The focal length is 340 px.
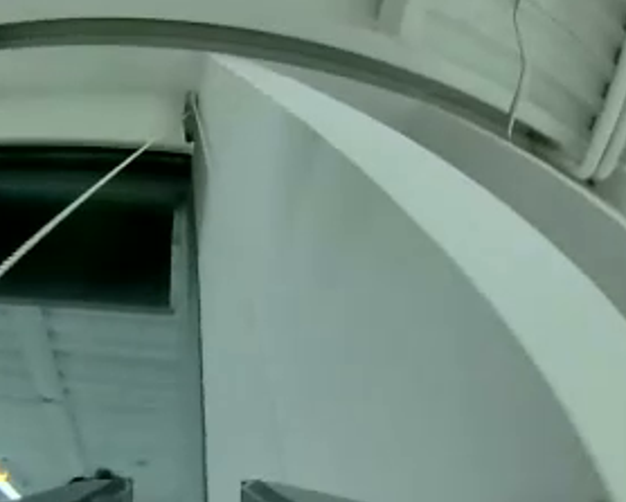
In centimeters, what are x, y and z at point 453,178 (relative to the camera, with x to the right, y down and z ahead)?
(6.8, -3.5, 17.3)

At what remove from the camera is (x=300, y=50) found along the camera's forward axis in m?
1.266

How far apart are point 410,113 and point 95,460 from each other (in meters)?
3.699

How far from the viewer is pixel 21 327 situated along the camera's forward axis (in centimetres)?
157.6

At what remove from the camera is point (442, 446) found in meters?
0.079

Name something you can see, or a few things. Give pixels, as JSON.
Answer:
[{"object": "covering", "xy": [55, 244]}]

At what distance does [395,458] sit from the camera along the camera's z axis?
9.4 centimetres

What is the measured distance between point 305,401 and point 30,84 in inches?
50.62

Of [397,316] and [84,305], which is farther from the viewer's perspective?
[84,305]

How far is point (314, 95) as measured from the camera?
0.354 m

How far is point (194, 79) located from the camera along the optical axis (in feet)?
3.477

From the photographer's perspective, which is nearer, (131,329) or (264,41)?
(264,41)

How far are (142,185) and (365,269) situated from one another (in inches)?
46.42

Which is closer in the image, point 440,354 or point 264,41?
point 440,354

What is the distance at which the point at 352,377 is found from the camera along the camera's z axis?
0.126 m

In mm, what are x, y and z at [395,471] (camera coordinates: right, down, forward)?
(29, 64, 93)

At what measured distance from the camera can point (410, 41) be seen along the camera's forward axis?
131.4 centimetres

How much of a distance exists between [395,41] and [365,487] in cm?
150.3
